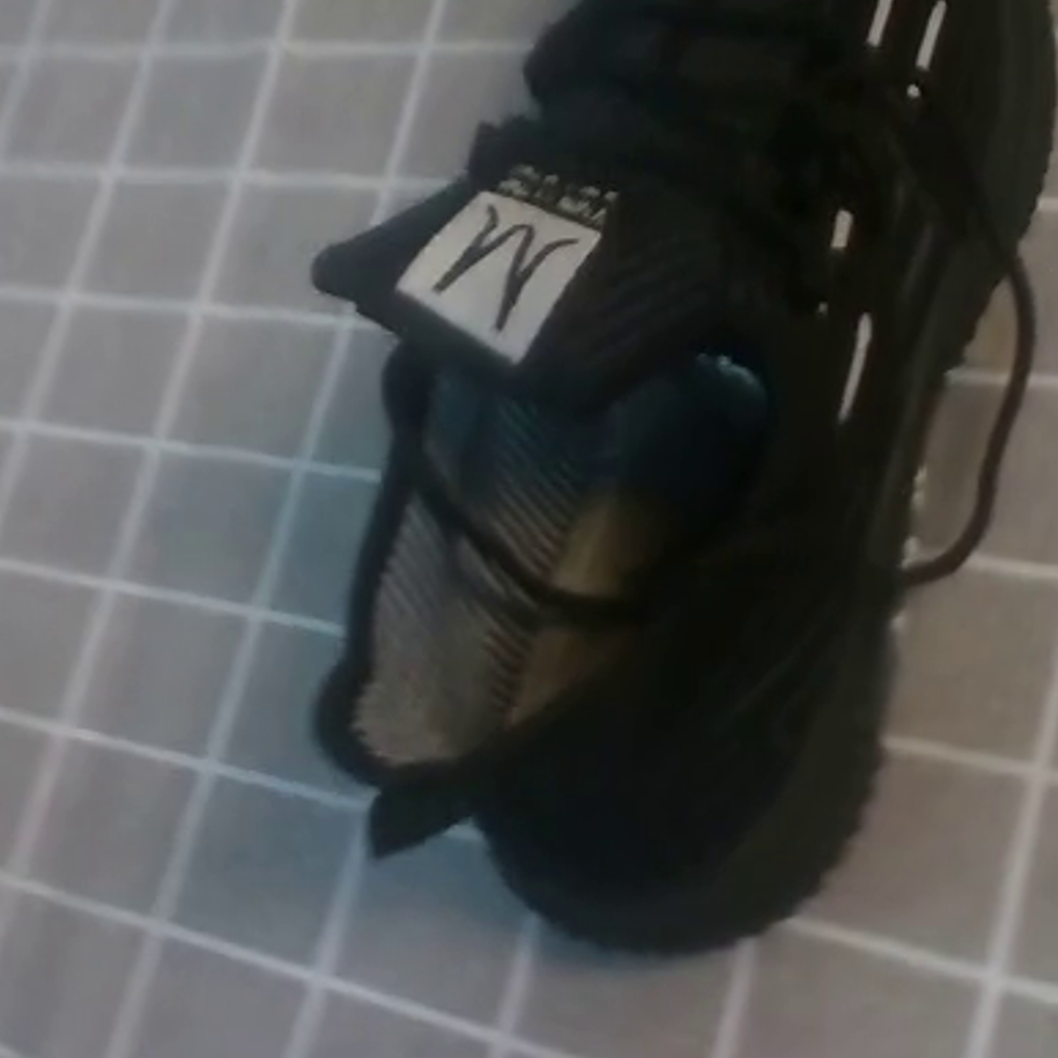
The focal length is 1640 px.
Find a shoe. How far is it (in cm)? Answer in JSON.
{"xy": [689, 305], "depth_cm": 28.8}
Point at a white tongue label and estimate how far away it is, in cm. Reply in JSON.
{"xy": [505, 259], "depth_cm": 29.1}
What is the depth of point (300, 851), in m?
0.383
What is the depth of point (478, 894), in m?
0.361
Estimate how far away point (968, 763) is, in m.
0.325
